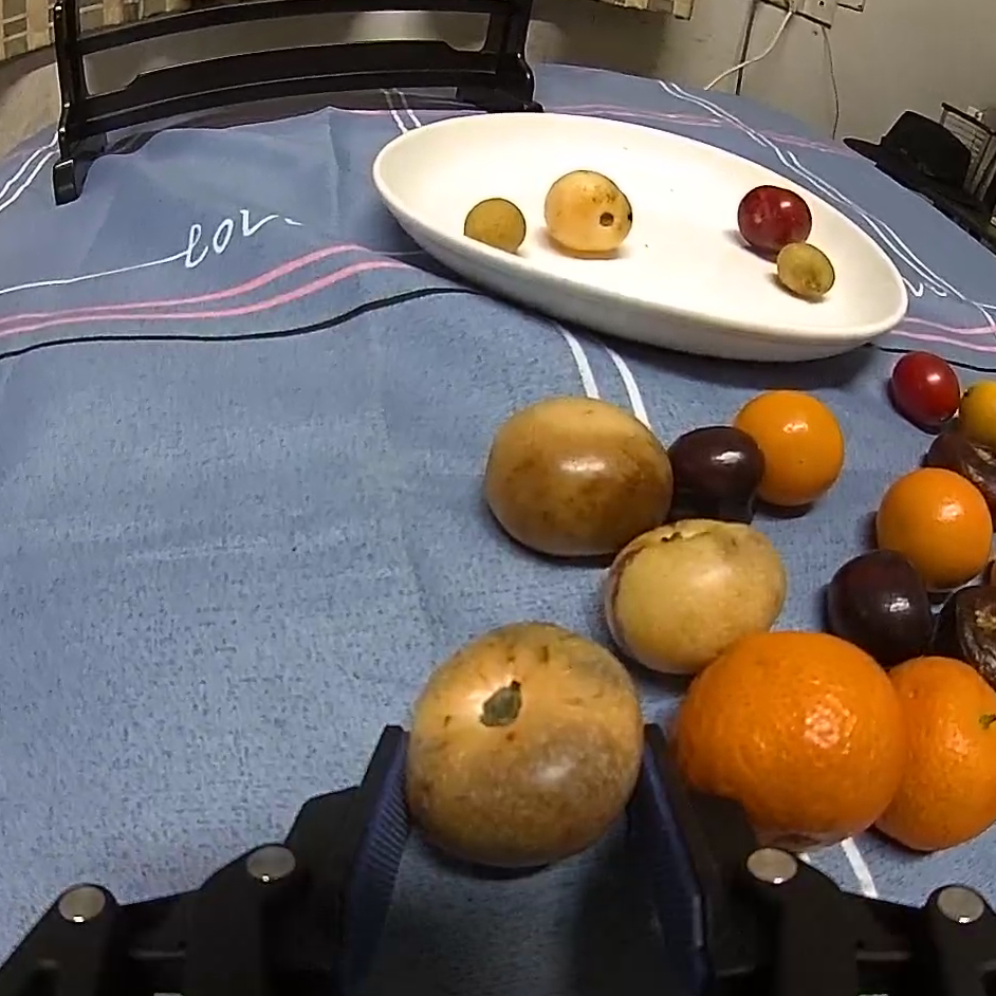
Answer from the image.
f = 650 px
Is the round tan fruit @ (527, 724) small enough across to fit a 0.7 inches opening?
a. Yes
b. No
Answer:
b
The blue cloth @ (122, 552) or the big orange @ (791, 724), farther from camera?
a. the big orange
b. the blue cloth
Answer:
b
Who is nearer to the camera, the white plate @ (685, 284) or the round tan fruit @ (527, 724)?
a. the white plate
b. the round tan fruit
Answer:
b
